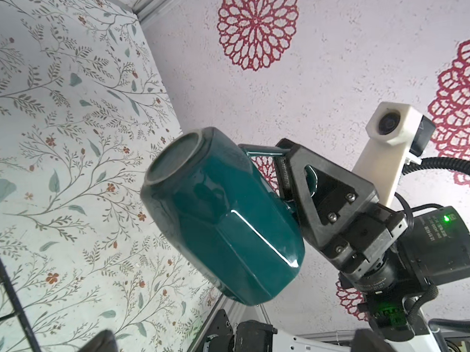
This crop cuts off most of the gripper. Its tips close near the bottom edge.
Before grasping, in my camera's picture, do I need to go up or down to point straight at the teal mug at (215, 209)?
up

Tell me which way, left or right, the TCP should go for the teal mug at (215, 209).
left

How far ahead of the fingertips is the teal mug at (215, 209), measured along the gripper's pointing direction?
6.5 cm

